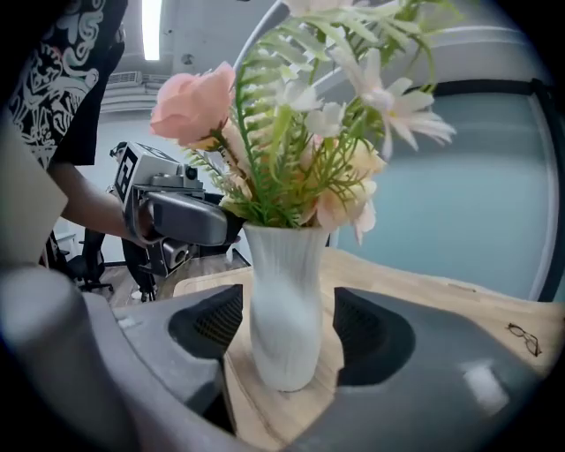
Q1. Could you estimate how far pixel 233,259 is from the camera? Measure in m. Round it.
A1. 2.47 m.

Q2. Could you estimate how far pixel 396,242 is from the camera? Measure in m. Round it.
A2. 0.74 m.

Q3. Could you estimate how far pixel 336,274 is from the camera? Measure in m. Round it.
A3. 0.49 m.

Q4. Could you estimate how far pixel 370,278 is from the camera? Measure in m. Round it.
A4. 0.44 m.

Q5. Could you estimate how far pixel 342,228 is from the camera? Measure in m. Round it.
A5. 1.09 m.

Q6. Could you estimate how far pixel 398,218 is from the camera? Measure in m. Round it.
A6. 0.72 m.

